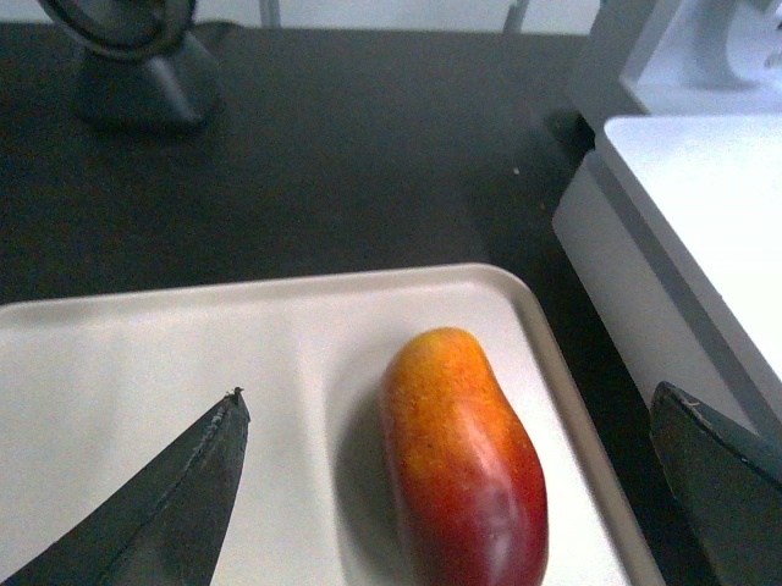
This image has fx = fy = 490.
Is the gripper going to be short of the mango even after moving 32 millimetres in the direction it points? Yes.
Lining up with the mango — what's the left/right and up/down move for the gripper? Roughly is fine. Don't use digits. Thirteen millimetres right / sixty-six millimetres down.
